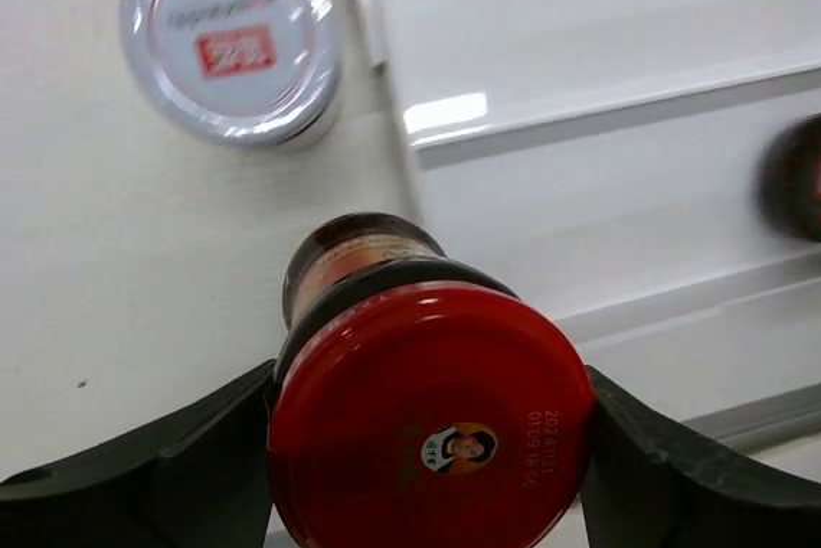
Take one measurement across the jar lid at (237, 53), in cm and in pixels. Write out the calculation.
Physical span ≈ 5.9 cm
Edge pixels: (127, 53), (339, 53)
Apparent span = 339 − 127 = 212 px
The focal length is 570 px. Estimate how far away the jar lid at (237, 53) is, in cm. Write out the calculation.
Distance from the camera = focal length × physical span ÷ apparent span = 570 × 5.9 ÷ 212 = 15.9 cm
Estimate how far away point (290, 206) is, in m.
0.264
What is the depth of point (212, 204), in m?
0.257
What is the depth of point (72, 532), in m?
0.063
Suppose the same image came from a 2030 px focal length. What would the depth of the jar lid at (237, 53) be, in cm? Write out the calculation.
Distance from the camera = focal length × physical span ÷ apparent span = 2030 × 5.9 ÷ 212 = 56.5 cm
